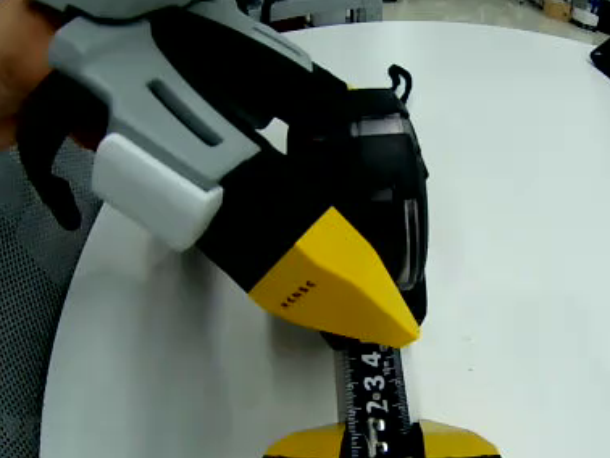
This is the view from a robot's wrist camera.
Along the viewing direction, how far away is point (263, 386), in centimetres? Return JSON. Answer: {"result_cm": 13.6}
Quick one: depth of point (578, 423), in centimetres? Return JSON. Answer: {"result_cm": 9.2}
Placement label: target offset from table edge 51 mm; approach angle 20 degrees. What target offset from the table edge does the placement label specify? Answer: The placement label specifies a target offset of 51 mm from the table edge.
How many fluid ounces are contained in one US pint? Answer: One US pint contains 16 US fluid ounces.
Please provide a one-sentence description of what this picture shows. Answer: A grey, black and yellow gripping device is positioned over a black measuring tape with white numerals on a white table, while yellow gripper fingertips appear at the bottom edge.
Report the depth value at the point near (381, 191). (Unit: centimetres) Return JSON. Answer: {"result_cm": 9.5}
